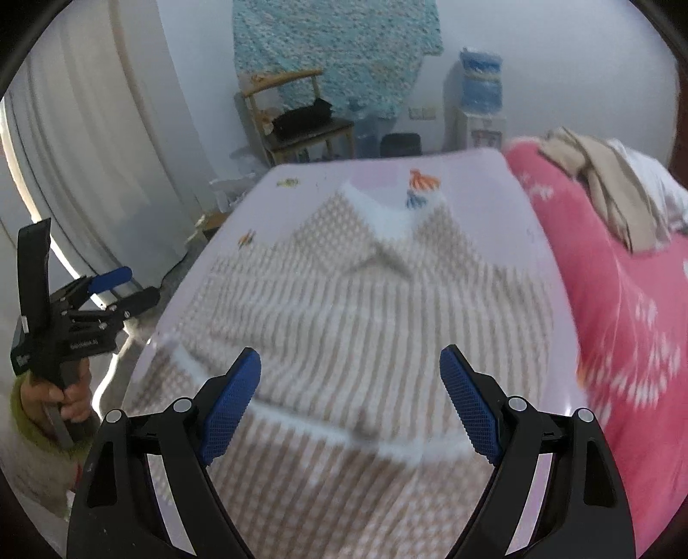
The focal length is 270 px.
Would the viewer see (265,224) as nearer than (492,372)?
No

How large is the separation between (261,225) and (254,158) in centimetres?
135.4

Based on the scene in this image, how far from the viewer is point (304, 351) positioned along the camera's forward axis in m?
0.233

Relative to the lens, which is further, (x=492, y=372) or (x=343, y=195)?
(x=343, y=195)

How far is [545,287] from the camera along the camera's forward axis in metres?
0.221

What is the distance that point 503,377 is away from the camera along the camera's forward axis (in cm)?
18.6

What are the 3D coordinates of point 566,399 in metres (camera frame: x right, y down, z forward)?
(0.205, 0.106, 0.172)

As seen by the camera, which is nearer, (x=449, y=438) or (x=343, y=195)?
(x=449, y=438)

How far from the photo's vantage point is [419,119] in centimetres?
135.8

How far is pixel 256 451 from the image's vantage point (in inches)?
6.97

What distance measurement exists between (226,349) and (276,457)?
0.417 feet

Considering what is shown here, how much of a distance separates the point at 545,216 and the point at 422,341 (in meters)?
0.299

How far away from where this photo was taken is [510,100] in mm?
1147

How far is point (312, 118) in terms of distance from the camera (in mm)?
1043

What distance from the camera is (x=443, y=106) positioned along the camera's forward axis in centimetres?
125.7

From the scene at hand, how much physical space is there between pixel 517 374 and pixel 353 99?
1.743 meters

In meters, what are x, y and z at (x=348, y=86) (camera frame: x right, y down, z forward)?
(-0.013, -1.249, 1.307)
